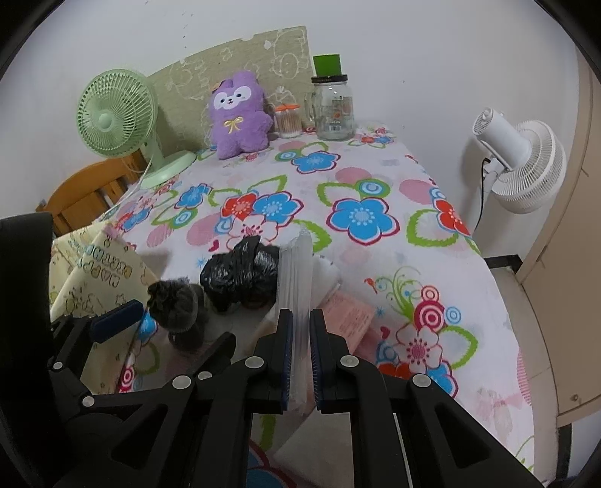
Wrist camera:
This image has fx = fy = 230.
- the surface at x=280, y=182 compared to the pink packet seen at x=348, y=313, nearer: The pink packet seen at x=348, y=313.
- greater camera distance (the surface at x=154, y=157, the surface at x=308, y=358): The surface at x=154, y=157.
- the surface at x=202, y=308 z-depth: 0.176 meters.
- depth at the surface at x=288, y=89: 0.490 meters.
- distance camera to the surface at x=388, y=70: 0.432 meters.
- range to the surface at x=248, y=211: 0.300 meters.
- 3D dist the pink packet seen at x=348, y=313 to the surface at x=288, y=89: 0.550 meters.
